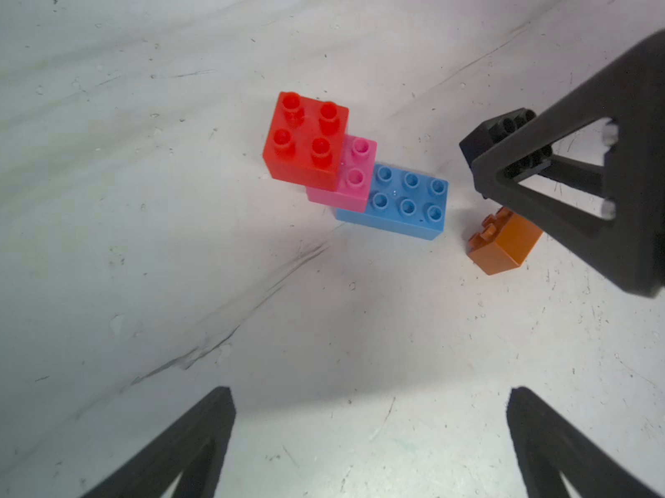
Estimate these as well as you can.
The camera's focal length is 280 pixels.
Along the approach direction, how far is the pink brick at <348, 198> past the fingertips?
About 7.1 cm, forward only.
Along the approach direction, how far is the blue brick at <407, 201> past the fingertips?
About 9.1 cm, forward only.
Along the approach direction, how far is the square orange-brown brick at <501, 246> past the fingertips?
About 7.4 cm, forward only.
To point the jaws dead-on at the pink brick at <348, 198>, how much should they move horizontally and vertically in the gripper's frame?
The in-plane displacement from the gripper axis to the pink brick at <348, 198> amounts to 1.2 cm to the left and 4.5 cm up.
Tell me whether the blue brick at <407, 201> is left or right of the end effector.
That's right.
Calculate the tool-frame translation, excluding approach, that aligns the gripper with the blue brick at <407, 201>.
Shift 1.9 cm to the right and 3.7 cm up.
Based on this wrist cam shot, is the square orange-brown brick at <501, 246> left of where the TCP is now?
nope
